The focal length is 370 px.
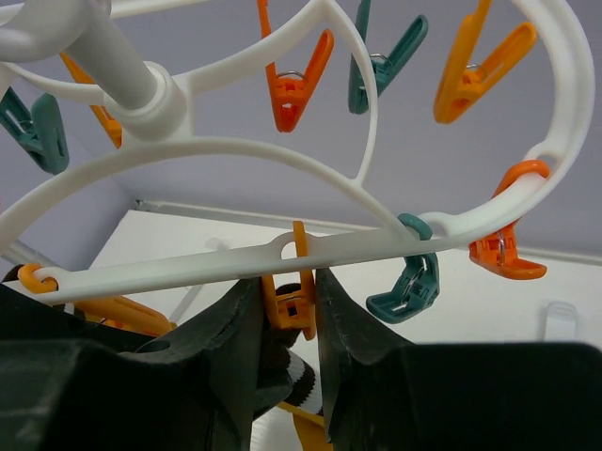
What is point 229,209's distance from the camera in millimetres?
715

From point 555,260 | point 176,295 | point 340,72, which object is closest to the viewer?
point 340,72

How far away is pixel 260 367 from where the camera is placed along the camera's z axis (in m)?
0.148

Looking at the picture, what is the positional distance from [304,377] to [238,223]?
0.529m

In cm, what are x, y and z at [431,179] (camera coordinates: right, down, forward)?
(17.0, -6.4, 49.2)

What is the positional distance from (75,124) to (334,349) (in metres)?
0.741

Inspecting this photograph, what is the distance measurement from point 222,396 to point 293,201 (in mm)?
564

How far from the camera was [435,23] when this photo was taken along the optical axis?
334 mm

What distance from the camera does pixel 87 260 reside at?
2.416ft

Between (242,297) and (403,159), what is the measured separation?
1.351ft

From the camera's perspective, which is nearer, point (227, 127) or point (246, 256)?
point (246, 256)

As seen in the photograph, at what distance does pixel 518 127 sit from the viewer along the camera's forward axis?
1.276ft

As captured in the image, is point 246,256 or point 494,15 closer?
point 246,256

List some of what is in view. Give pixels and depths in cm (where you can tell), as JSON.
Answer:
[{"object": "orange clip", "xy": [293, 304], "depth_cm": 15.0}, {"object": "teal clip", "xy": [411, 287]}, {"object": "hanger", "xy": [189, 268]}]

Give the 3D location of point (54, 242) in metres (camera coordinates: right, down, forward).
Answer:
(-0.456, 0.027, 0.674)

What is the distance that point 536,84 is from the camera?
34.7 centimetres

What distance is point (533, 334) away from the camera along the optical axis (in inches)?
17.47

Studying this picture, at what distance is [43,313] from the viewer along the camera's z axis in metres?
0.111
